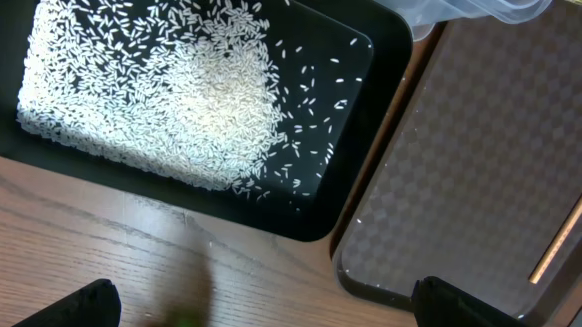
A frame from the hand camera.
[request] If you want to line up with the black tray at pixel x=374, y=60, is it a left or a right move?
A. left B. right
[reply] B
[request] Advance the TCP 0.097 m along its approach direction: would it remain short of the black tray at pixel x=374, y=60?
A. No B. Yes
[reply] B
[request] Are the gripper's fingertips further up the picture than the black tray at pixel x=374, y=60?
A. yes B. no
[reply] B
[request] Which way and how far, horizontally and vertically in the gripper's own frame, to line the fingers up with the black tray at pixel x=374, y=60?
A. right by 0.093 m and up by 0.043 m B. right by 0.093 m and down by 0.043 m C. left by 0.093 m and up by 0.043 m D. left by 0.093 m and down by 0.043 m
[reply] A
